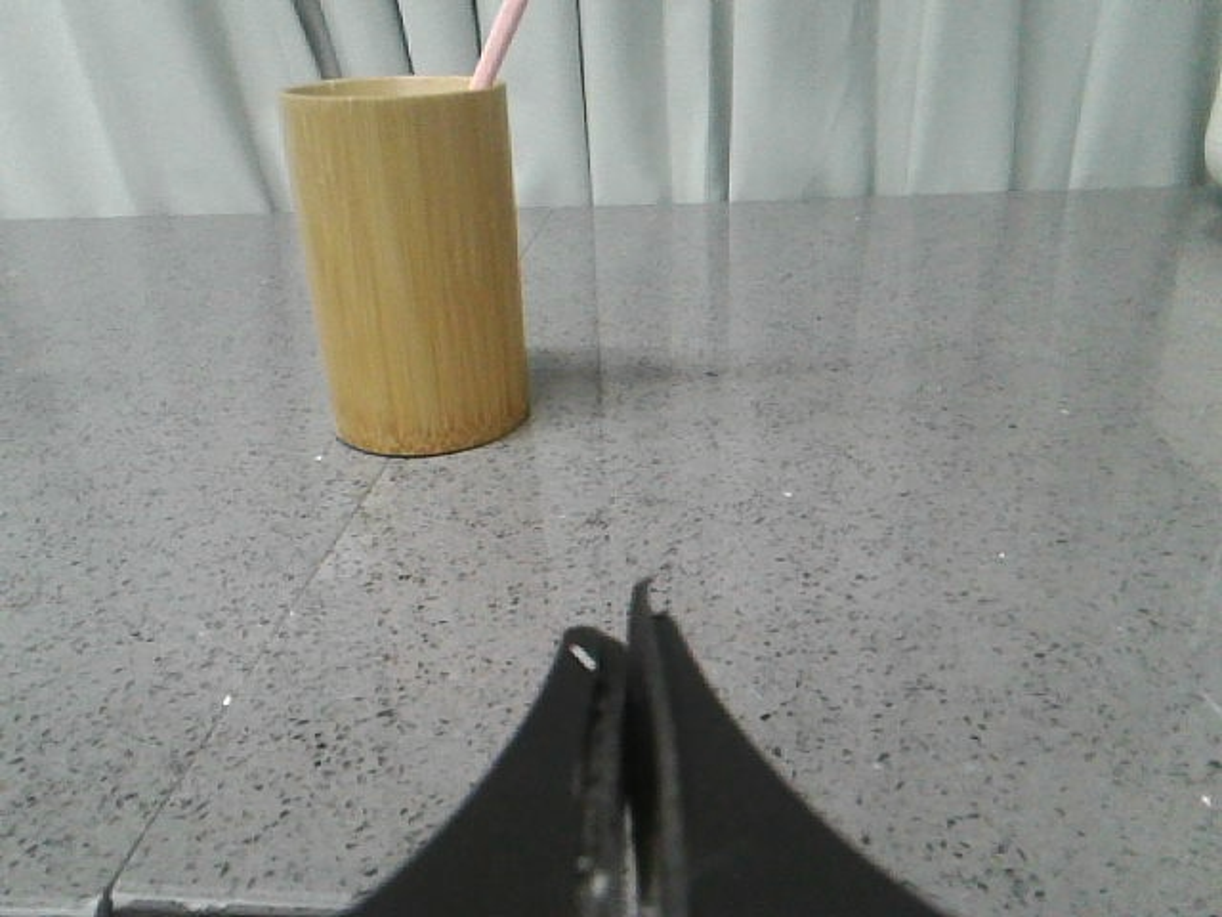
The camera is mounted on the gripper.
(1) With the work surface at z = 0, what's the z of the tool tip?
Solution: The drop is 81 mm.
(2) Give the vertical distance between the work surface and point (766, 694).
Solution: Its height is 0 mm.
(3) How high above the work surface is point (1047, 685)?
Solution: It's 0 mm up.
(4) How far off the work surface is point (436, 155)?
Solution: It's 111 mm up.
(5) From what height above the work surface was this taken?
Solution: The camera is at 160 mm.
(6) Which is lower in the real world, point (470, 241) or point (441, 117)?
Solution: It's point (470, 241).
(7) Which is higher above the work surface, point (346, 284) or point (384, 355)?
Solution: Point (346, 284) is higher.
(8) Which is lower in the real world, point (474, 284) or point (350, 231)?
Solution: Point (474, 284) is lower.
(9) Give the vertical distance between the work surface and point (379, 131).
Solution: Its height is 120 mm.
